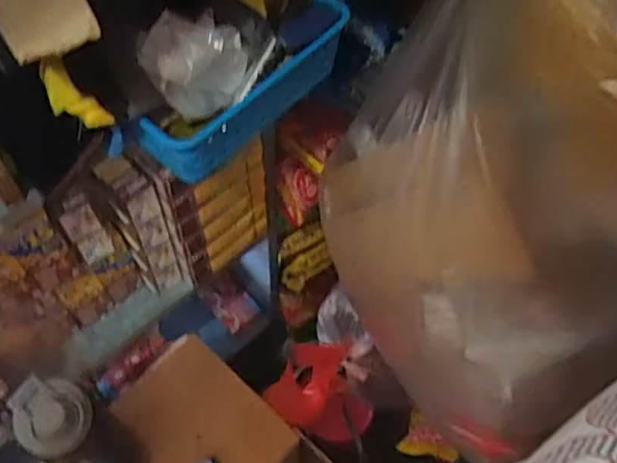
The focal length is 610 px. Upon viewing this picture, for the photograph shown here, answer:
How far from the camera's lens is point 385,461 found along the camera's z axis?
3.032ft

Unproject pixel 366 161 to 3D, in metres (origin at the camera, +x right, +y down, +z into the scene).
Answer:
(0.056, -0.070, 0.627)

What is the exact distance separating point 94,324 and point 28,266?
0.182 metres

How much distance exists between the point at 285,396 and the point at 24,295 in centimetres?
39.5

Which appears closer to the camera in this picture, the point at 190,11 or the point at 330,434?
the point at 190,11

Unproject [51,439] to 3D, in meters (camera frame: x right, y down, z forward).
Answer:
(-0.226, 0.183, 0.510)

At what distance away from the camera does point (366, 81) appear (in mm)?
759

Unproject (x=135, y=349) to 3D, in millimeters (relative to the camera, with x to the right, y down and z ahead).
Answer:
(-261, 179, 892)

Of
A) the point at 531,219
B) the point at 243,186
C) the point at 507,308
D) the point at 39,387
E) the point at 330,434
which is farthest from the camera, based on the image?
the point at 330,434

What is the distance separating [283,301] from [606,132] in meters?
0.768

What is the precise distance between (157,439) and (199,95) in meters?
0.480

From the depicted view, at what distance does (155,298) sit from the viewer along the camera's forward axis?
0.807 metres

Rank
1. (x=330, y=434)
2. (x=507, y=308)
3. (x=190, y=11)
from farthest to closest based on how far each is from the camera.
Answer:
(x=330, y=434)
(x=190, y=11)
(x=507, y=308)

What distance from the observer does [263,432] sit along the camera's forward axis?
0.792 m

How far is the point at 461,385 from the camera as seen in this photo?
1.924ft

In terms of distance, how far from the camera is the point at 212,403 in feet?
2.617

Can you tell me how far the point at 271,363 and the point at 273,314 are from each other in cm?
10.2

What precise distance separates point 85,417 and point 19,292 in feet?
0.590

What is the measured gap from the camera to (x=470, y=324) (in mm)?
514

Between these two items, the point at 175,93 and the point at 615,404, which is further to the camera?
the point at 175,93

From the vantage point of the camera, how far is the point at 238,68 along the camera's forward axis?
0.496 metres

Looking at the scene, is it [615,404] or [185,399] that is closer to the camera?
[615,404]

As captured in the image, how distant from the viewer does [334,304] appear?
2.913 feet
